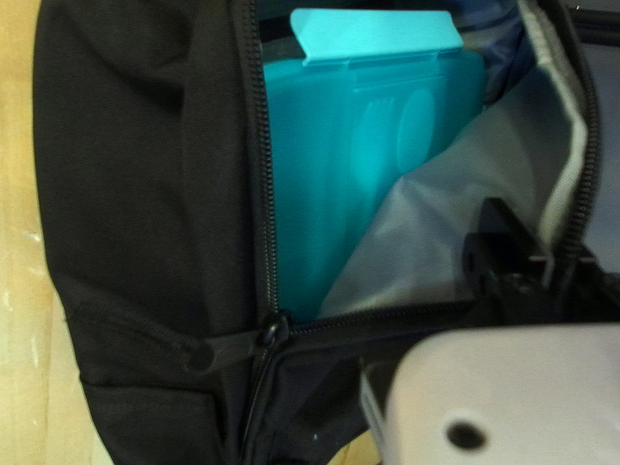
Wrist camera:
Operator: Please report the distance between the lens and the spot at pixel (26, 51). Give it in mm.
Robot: 209 millimeters
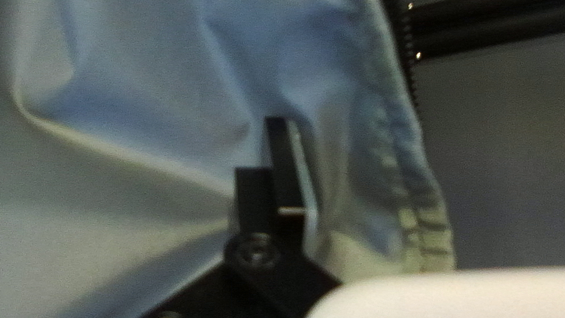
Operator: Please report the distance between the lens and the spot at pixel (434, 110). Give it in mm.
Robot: 565 millimeters
